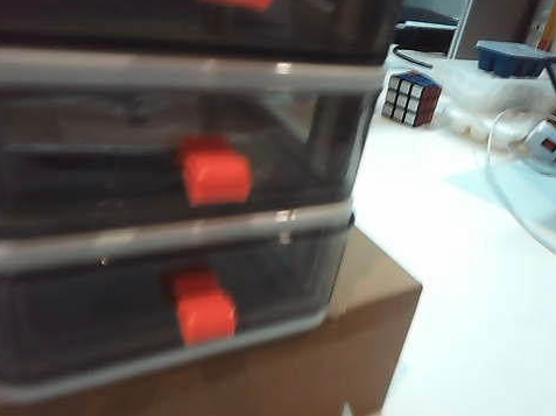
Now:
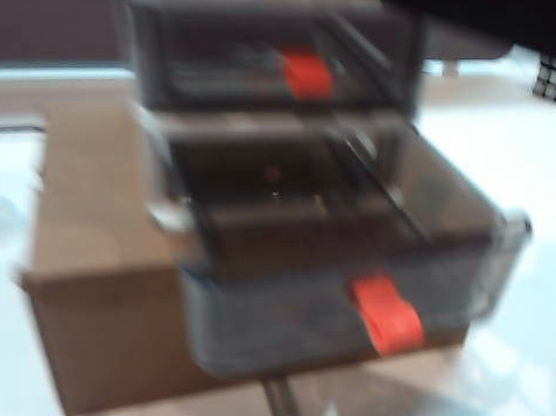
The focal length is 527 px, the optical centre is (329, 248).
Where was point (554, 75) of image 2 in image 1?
[401, 98]
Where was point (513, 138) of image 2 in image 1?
[376, 161]
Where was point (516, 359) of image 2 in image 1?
[435, 404]
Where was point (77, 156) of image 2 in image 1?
out of view
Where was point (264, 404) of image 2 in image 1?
out of view
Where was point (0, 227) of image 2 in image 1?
out of view
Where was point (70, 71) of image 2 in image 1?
out of view
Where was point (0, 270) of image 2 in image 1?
out of view
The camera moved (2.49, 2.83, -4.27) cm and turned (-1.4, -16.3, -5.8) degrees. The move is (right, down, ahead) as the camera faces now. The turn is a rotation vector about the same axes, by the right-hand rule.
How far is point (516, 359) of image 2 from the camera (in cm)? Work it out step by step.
Same point in image 1: (435, 404)
Lens distortion: small
Corrected for the turn = (435, 404) rotated by (1.4, 16.3, 5.8) degrees = (585, 424)
Disparity in x = 585 - 516 = 69 px
Pixels from centre = 585 - 329 = 256 px
Depth = (focal length * move right - pixels from centre * move ahead) / disparity = (527 * 2.49 - 256 * (-4.27)) / 69 = (1312.23 - (-1093.12)) / 69 = 2405.35 / 69 = 34.9 cm
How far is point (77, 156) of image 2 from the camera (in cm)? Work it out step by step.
Same point in image 1: out of view, so can't triangulate
Depth by eye ~ 30.8 cm
